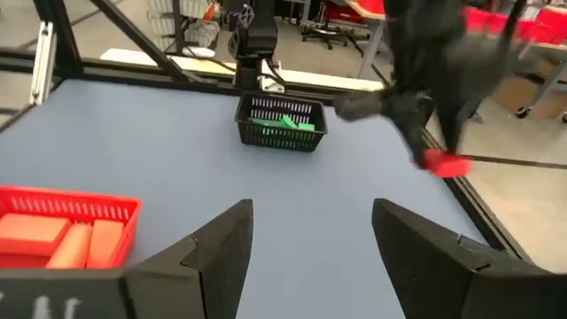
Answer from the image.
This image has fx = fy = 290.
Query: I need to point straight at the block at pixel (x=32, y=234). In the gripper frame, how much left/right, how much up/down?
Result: To center the block at pixel (x=32, y=234) on the tool axis, the gripper moves 0.249 m left and 0.103 m down.
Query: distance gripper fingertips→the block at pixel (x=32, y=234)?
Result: I estimate 0.299 m.
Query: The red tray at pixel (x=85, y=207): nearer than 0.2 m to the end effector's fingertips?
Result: No.
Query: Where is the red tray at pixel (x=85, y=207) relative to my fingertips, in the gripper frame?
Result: Move 0.214 m left, 0.091 m down and 0.159 m forward.
